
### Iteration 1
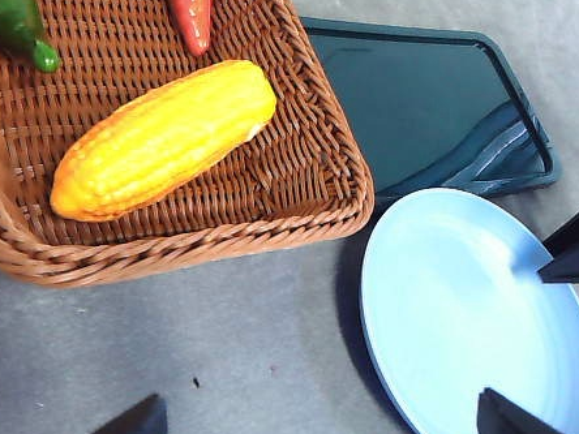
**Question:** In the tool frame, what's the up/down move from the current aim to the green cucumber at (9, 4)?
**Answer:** up: 8.9 centimetres

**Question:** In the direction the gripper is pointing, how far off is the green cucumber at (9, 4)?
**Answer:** roughly 20.8 centimetres


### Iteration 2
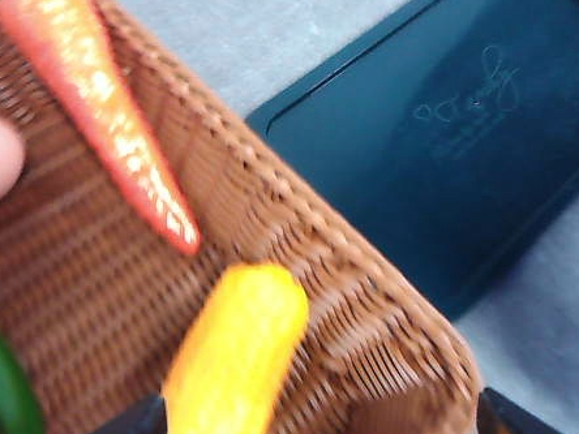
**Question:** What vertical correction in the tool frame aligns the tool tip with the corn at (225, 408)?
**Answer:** down: 6.2 centimetres

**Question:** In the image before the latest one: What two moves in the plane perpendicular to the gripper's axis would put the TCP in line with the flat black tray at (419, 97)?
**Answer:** right: 7.7 centimetres, then up: 3.0 centimetres

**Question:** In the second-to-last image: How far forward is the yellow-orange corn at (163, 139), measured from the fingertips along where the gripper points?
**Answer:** roughly 17.7 centimetres

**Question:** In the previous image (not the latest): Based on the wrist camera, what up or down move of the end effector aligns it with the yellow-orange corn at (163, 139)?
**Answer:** up: 2.8 centimetres

